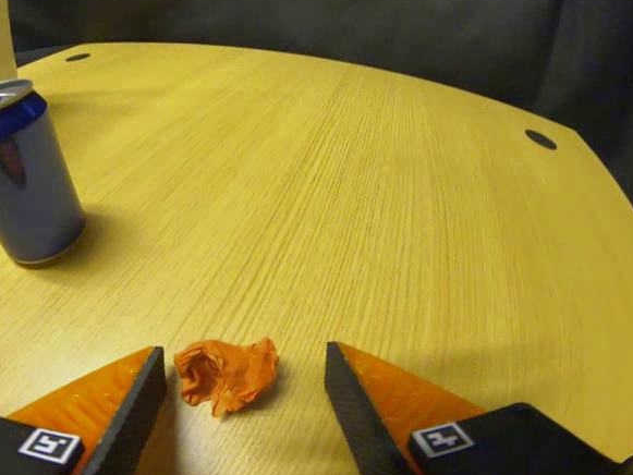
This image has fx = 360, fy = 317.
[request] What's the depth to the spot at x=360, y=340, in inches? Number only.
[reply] 7
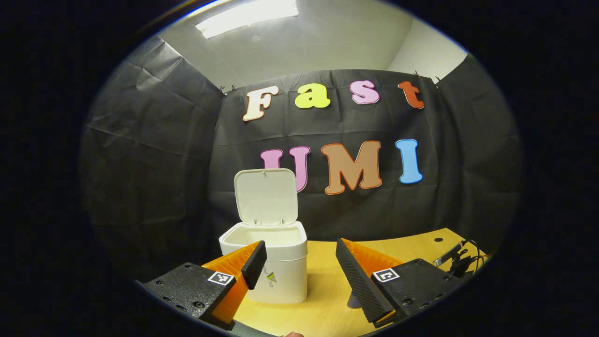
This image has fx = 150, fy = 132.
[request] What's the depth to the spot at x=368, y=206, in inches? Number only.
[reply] 29
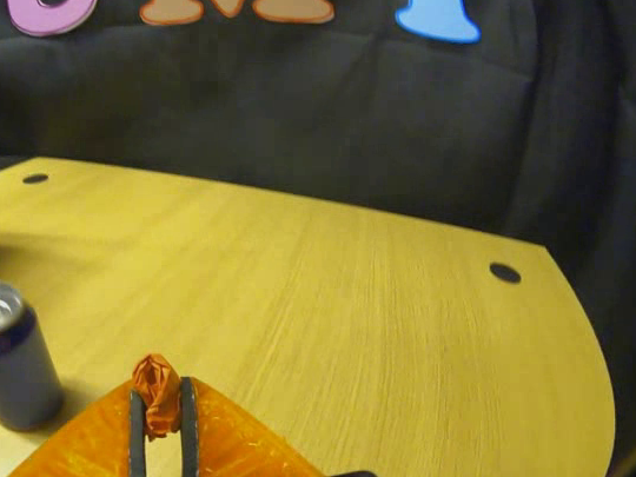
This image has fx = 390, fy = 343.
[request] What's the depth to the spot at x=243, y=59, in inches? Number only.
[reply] 26
